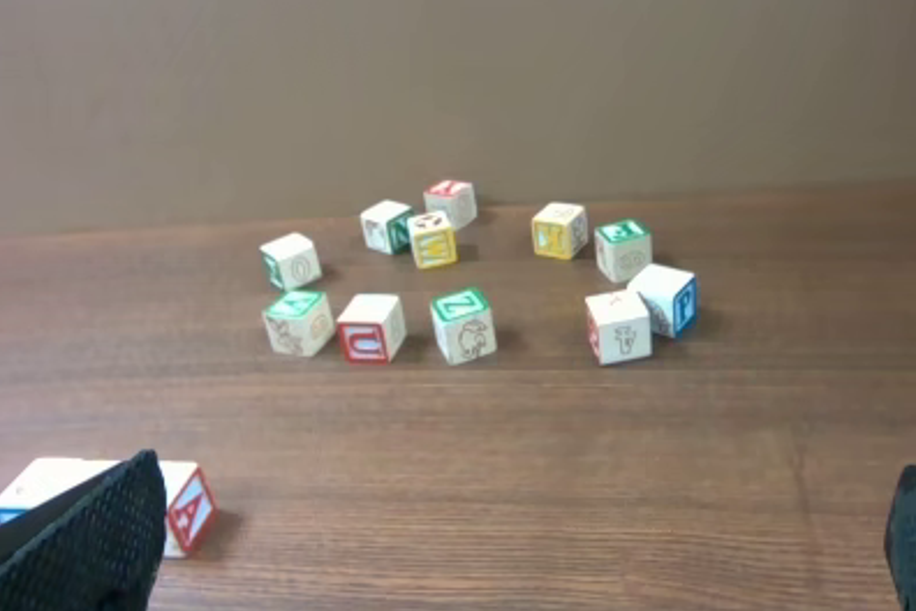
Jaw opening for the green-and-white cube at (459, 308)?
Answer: Around 34 millimetres.
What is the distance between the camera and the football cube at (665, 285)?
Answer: Around 438 millimetres.
